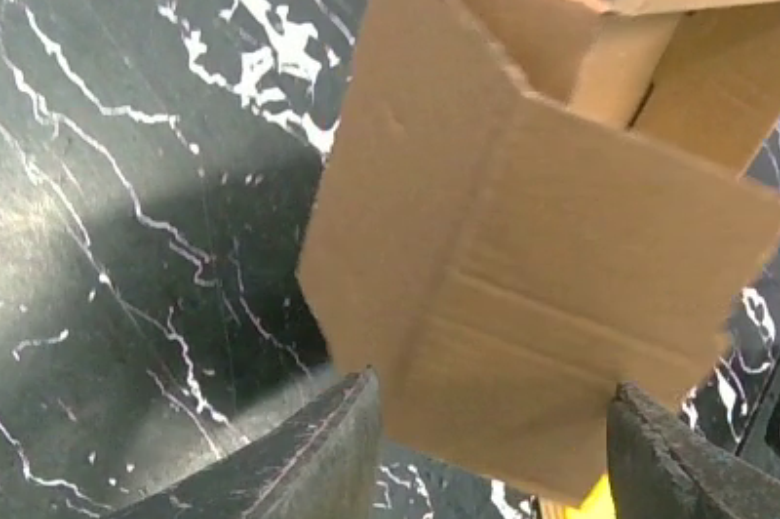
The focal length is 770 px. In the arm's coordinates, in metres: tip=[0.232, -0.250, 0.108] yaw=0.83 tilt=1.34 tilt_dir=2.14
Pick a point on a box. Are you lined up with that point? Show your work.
Box: at (541, 227)
Where the gripper would land if it went straight down: (480, 398)
Error right in the picture ≈ -0.015 m (measured in the arm's xy plane; from this camera angle, the point appears right of the landing spot)
Error up in the picture ≈ 0.023 m
Picture right, in the arm's axes = (cos(yaw), sin(yaw)) = (cos(0.83), sin(0.83)) = (0.675, 0.738)
Picture up, in the arm's axes = (-sin(yaw), cos(yaw)) = (-0.738, 0.675)
Move = error right × picture right + error up × picture up = -0.015 × (0.675, 0.738) + 0.023 × (-0.738, 0.675) = (-0.027, 0.004) m
New position = tip + move = (0.232, -0.250) + (-0.027, 0.004) = (0.205, -0.246) m
Length of the move = √((-0.027)² + 0.004²) = 0.027 m
Lined up (within 0.02 m)? 0.027 ≥ 0.02, so no
